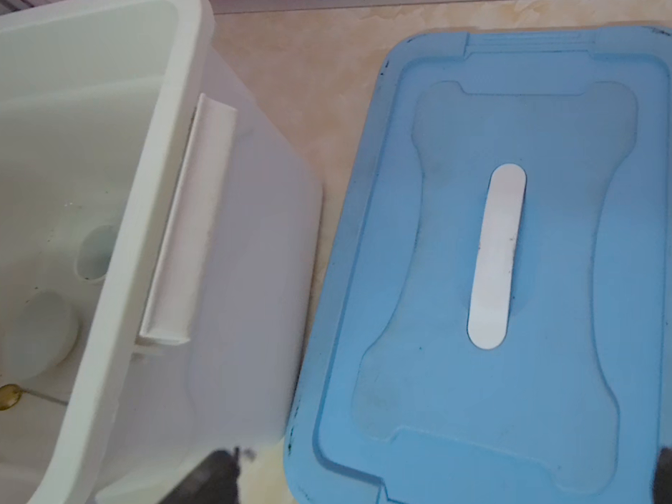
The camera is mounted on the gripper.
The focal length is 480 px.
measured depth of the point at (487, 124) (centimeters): 32.4
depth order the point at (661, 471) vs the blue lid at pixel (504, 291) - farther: blue lid at pixel (504, 291)
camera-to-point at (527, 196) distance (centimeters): 29.8
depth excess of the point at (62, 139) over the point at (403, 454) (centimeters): 12.1
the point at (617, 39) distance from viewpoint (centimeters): 28.9
